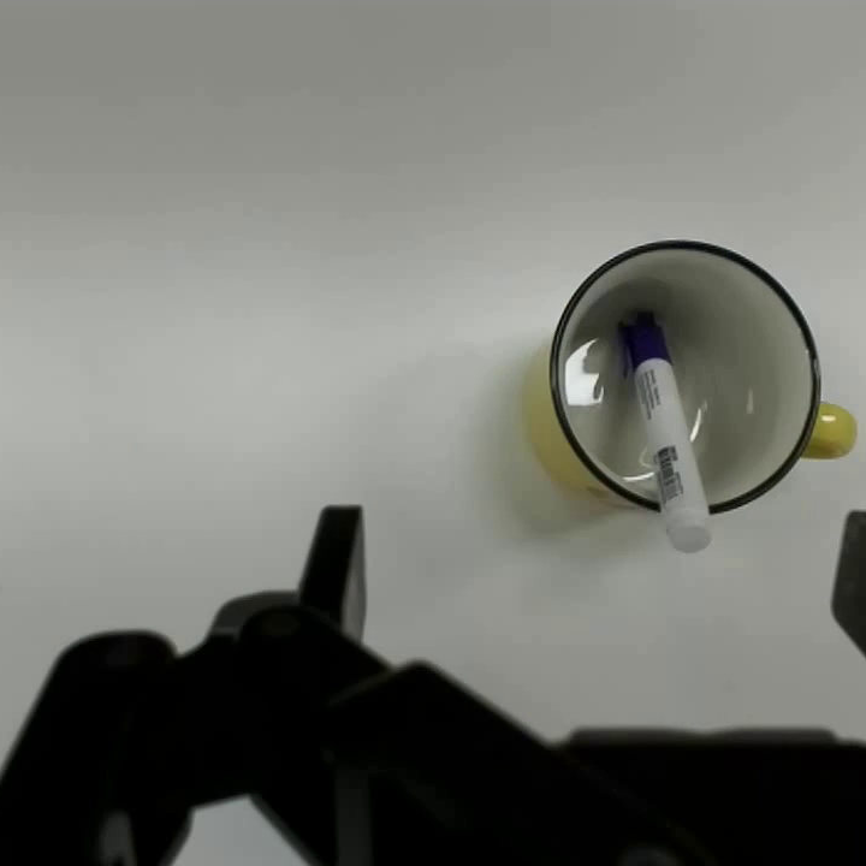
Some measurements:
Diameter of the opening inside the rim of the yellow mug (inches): 3.5
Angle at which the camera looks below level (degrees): 83
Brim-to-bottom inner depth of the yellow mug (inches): 3.1
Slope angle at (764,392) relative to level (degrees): 85
